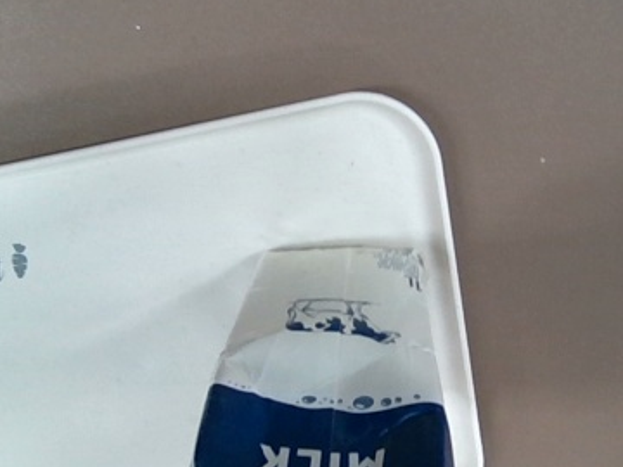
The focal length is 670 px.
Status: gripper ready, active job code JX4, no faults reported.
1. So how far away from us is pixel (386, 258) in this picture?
approximately 10.6 inches
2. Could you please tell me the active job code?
The code is JX4.
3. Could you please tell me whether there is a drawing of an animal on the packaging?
Yes, there is a drawing of a cow on it.
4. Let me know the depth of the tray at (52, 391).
approximately 12.8 inches
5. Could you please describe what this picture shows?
A blue and white milk carton with a cow drawing lies on a white tray with rounded corners, which rests on a plain brownish-grey surface.
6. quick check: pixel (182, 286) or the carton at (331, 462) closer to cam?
the carton at (331, 462)
